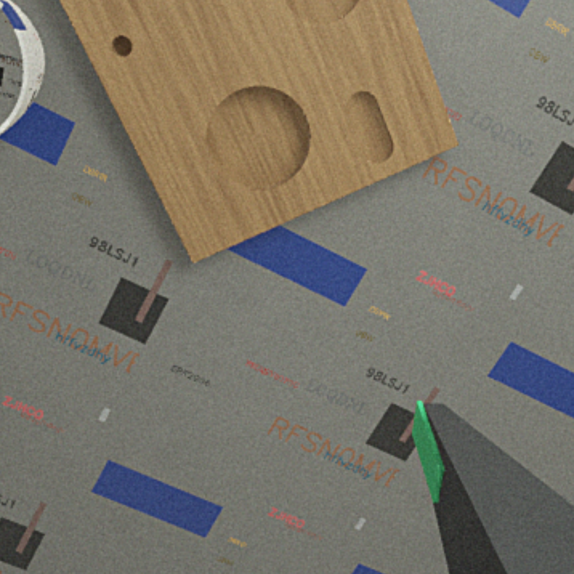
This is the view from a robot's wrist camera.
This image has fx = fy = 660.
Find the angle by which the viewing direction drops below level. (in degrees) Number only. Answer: 68
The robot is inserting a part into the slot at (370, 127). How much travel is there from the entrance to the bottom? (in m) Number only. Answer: 0.005
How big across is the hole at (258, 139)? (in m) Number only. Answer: 0.051
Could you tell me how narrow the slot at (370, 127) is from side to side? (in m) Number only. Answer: 0.016
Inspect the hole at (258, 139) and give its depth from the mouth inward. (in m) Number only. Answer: 0.009
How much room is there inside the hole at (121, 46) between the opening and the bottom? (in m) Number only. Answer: 0.008
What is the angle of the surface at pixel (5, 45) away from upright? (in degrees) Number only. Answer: 90
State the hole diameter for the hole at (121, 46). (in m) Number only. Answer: 0.010
